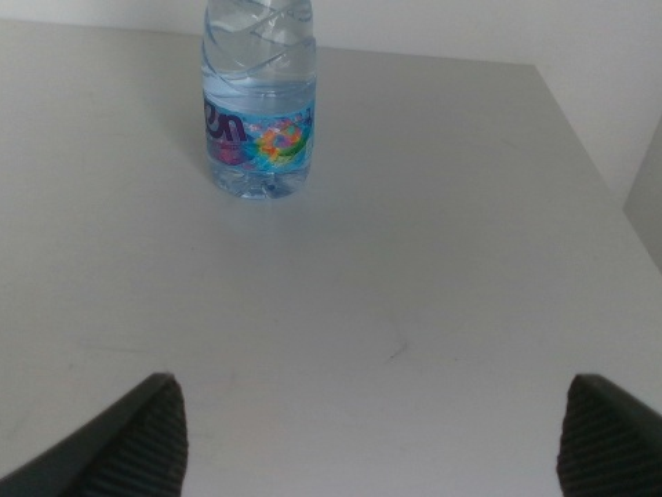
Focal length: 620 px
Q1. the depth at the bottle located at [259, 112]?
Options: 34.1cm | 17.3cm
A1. 34.1cm

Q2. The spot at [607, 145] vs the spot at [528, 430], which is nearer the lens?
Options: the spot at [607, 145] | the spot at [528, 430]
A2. the spot at [528, 430]

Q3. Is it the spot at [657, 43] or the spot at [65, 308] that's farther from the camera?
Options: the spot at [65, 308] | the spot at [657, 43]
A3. the spot at [657, 43]

